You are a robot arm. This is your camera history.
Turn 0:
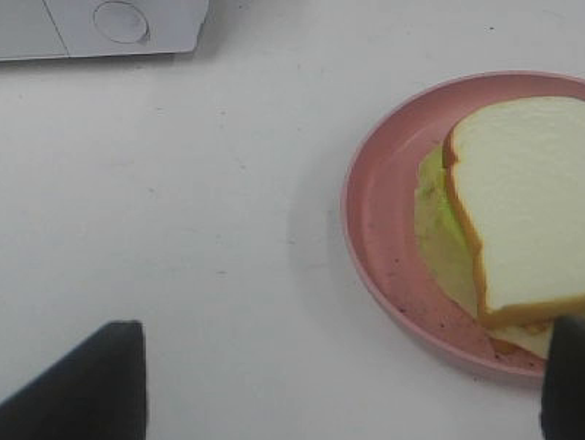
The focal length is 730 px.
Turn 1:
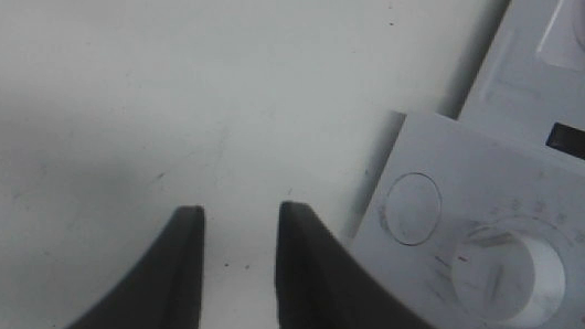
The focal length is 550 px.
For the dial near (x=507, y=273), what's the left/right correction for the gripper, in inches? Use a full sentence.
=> The lateral move that lines the hand up with the dial near (x=507, y=273) is 3.9 in right.
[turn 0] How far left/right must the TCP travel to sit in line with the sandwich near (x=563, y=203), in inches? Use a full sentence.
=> For the fingers to line up with the sandwich near (x=563, y=203), the hand should shift 4.6 in right.
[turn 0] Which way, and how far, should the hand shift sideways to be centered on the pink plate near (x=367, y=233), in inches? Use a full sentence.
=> The side-to-side move that centers the gripper on the pink plate near (x=367, y=233) is 0.8 in right.
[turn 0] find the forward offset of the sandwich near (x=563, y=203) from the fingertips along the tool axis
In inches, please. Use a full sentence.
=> Moving straight along its axis, the tool tip reaches the level of the sandwich near (x=563, y=203) after 9.6 in.
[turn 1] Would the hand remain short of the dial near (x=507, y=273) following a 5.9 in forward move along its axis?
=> Nope
